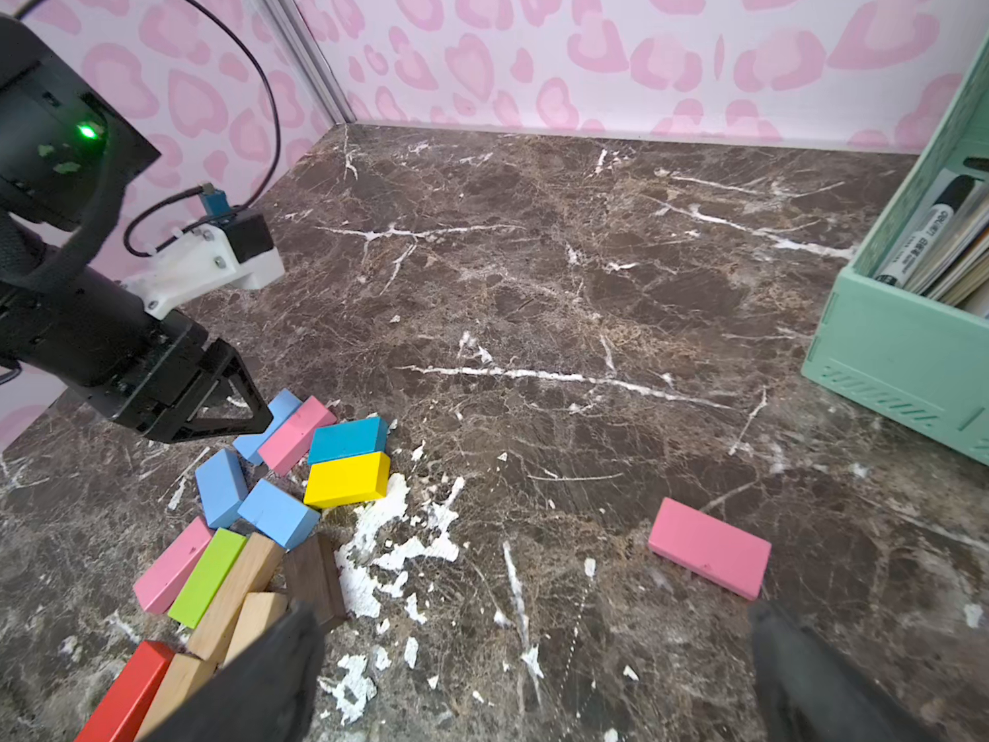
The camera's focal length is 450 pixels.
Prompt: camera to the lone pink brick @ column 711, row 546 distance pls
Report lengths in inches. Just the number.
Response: 10

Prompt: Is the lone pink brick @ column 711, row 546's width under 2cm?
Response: no

